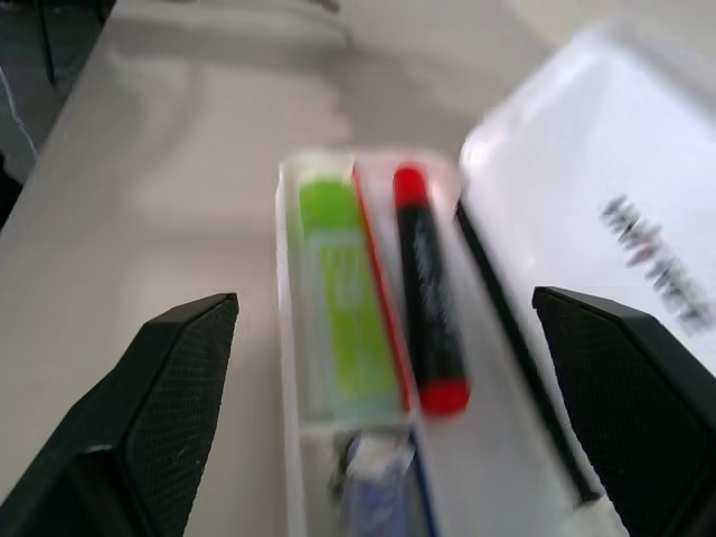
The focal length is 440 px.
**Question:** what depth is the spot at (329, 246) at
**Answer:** ~18.0 cm

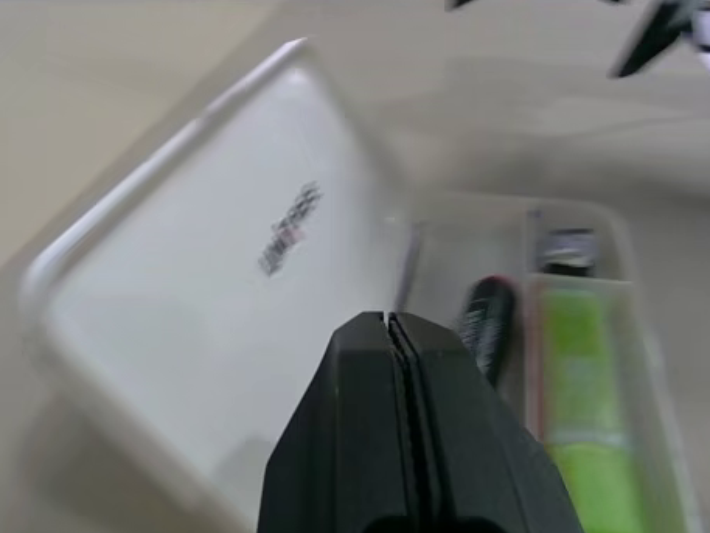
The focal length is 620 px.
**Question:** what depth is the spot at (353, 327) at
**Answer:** ~8.8 cm

